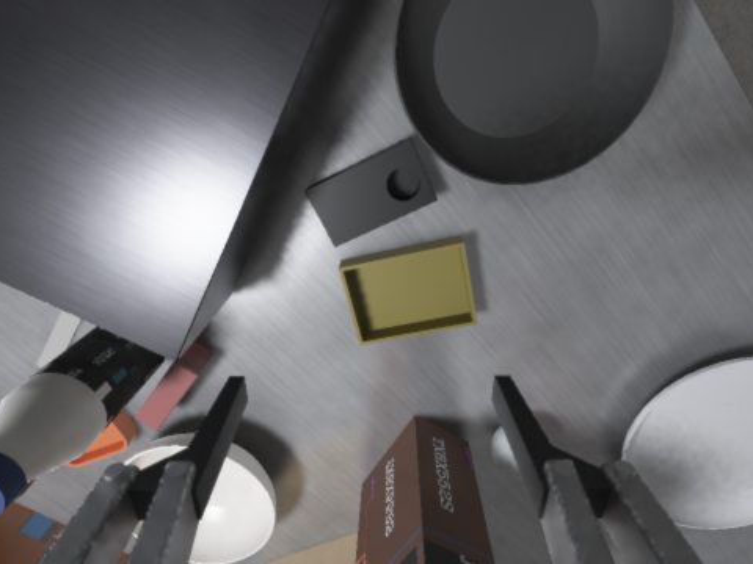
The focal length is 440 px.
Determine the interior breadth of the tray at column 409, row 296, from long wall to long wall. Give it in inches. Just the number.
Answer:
2.2
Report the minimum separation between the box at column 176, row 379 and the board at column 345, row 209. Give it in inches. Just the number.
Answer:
5.4
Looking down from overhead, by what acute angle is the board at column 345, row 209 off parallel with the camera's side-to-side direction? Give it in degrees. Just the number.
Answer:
26
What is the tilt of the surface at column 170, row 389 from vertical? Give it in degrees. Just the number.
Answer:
90
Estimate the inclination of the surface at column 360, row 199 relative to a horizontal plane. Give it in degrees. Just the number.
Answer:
0
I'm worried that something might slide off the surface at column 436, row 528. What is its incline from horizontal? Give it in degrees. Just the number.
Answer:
90
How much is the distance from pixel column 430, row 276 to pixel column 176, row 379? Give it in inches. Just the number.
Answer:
7.8
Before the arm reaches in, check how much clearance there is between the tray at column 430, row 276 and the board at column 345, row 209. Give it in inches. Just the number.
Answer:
0.5
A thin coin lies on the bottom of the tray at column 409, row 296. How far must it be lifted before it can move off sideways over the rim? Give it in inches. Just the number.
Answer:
0.6
